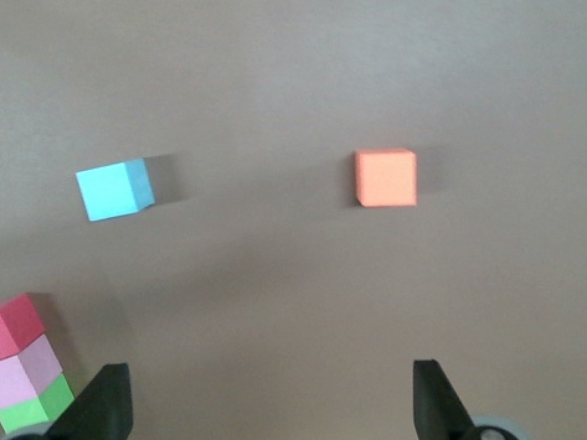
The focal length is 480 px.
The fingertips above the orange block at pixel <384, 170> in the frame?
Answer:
no
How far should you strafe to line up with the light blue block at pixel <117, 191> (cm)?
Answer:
left 19.9 centimetres
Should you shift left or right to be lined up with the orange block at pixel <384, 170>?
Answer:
right
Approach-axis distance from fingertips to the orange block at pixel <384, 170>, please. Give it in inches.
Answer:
14.8 inches
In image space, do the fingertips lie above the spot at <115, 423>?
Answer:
yes
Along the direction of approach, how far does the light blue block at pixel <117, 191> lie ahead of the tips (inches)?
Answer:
15.2 inches
